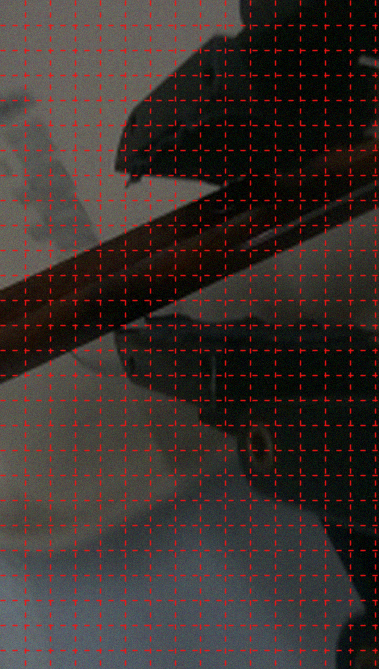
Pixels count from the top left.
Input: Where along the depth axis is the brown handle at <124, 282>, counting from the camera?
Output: 8.8 cm
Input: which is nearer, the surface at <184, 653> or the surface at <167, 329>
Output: the surface at <167, 329>
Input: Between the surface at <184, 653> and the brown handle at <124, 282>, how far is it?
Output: 7.4 cm
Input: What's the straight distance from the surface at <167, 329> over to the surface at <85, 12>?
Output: 12.8 cm
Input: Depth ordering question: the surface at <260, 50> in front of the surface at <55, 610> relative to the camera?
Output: yes
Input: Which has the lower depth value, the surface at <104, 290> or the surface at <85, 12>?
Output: the surface at <104, 290>
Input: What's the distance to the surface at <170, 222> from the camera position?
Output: 9.2 cm
